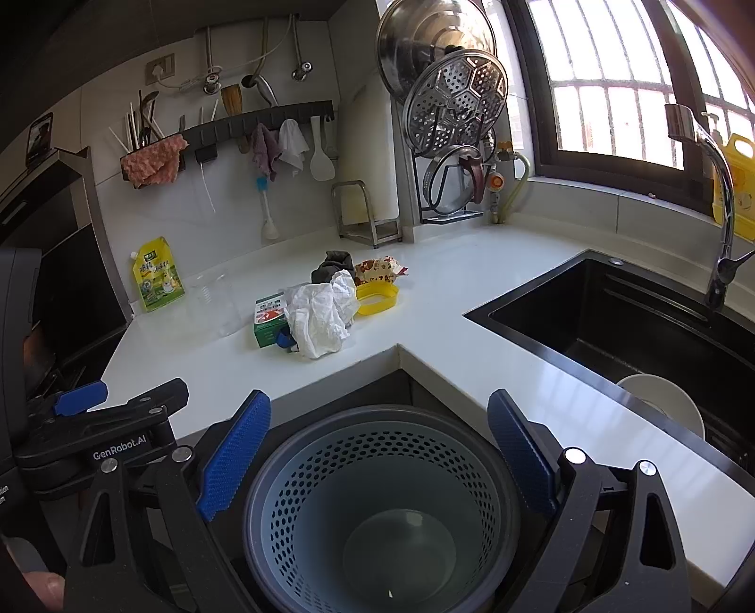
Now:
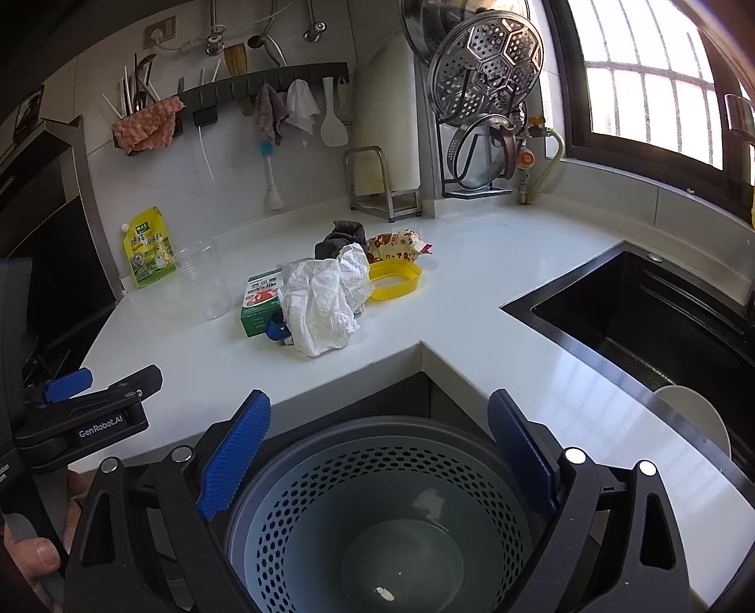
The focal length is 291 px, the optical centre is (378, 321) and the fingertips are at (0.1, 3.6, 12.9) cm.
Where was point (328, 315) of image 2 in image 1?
[325, 326]
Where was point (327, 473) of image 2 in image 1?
[328, 458]
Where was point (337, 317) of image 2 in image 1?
[332, 327]
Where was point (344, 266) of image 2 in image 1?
[336, 288]
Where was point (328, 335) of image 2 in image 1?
[326, 341]
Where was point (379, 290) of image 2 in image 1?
[364, 307]
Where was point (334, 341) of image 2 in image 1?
[331, 346]
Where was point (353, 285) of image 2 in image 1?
[344, 303]
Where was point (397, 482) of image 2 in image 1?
[388, 467]
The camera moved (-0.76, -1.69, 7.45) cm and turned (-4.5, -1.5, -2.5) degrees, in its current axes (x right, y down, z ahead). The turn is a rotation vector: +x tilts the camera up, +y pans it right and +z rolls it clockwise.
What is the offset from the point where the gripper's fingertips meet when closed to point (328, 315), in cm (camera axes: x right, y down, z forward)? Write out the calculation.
In image 1: (325, 326)
Lens distortion: small
Corrected for the turn = (325, 326) rotated by (4.5, 1.5, 2.5) degrees = (333, 301)
Disparity in y = 301 - 315 = -14 px
Pixels from centre = 301 - 321 = -20 px
Depth = (focal length * move down - pixels from centre * move ahead) / disparity = (291 * (-1.69) - (-20) * 7.45) / (-14) = (-491.79 - (-149)) / (-14) = -342.79 / (-14) = 24.5 cm
Right of the camera = (x - centre x) * depth / focal length = (328 - 378) * 24.5 / 291 = -4.2 cm
Down from the camera = (y - centre y) * depth / focal length = (315 - 321) * 24.5 / 291 = -0.5 cm
From the fingertips = (right, down, depth) - fingertips = (-4.2, -0.5, 24.5) - (0.1, 3.6, 12.9) = (-4.3, -4.1, 11.6) cm
Would closing now pinch that exact spot? no
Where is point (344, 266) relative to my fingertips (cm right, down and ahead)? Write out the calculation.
In image 1: (336, 288)
Lens distortion: small
Corrected for the turn = (336, 288) rotated by (4.5, 1.5, 2.5) degrees = (345, 263)
Disparity in y = 263 - 266 = -3 px, too small to triangulate
Estimated depth: about 27.5 cm
Right of the camera = (x - centre x) * depth / focal length = (344 - 378) * 27.5 / 291 = -3.2 cm
Down from the camera = (y - centre y) * depth / focal length = (266 - 321) * 27.5 / 291 = -5.2 cm
From the fingertips = (right, down, depth) - fingertips = (-3.2, -5.2, 27.5) - (0.1, 3.6, 12.9) = (-3.3, -8.8, 14.6) cm
Would closing now pinch that exact spot? no
